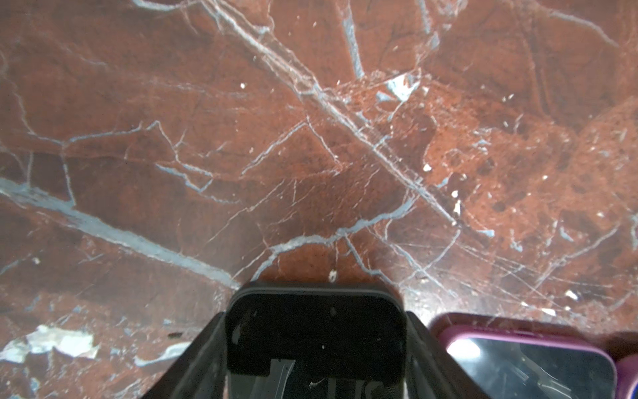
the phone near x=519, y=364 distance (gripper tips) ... 8.4 centimetres
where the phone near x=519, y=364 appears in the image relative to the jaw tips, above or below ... below
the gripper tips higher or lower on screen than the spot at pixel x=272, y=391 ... higher
